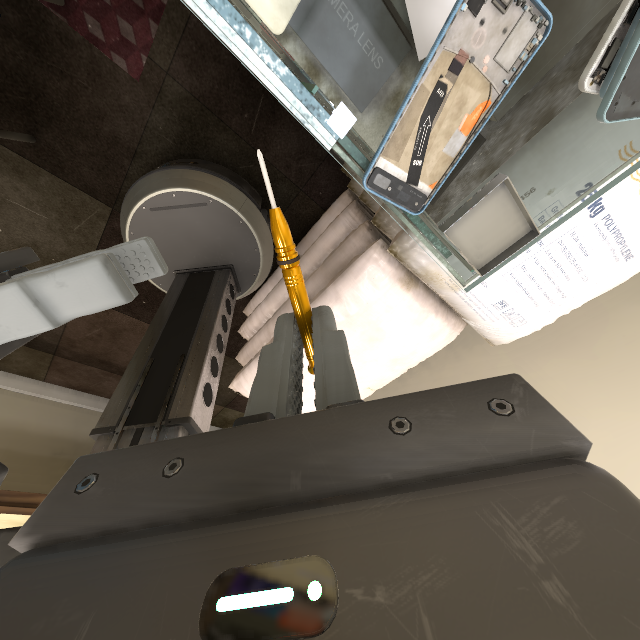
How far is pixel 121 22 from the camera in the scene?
789mm

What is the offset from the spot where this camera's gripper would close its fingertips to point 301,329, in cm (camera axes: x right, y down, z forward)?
(-0.3, 0.2, -0.8)

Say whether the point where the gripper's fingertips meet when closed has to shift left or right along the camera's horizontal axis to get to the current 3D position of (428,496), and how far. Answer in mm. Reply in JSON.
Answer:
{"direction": "right", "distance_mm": 25}

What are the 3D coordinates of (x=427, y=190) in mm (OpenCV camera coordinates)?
(103, -125, 261)

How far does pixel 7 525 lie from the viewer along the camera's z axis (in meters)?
1.110

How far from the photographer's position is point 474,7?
18.3 cm

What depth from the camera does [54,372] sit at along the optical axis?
1.704 meters

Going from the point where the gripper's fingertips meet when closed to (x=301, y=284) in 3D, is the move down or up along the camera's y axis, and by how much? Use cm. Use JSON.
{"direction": "up", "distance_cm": 2.0}

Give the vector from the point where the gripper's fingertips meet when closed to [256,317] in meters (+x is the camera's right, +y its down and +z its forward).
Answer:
(-0.278, -0.014, 1.066)

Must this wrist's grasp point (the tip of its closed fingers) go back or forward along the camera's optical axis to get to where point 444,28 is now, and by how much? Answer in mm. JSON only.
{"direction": "forward", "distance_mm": 34}

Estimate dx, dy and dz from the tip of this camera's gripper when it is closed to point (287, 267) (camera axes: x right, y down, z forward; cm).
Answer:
(-0.8, -2.7, -2.5)

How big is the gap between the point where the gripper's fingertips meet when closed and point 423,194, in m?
0.195

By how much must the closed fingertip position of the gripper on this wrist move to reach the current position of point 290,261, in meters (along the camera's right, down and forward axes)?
(-0.007, -0.030, -0.027)

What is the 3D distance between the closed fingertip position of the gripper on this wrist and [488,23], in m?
0.247

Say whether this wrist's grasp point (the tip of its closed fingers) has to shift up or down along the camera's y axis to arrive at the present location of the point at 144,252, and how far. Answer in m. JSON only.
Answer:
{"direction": "up", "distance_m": 0.038}

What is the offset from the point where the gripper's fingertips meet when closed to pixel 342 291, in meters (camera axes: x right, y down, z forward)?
(0.071, -0.084, 0.622)

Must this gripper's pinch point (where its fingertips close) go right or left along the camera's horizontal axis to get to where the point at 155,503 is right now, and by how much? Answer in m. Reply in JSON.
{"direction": "left", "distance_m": 0.025}

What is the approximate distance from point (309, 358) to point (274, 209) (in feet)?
0.262
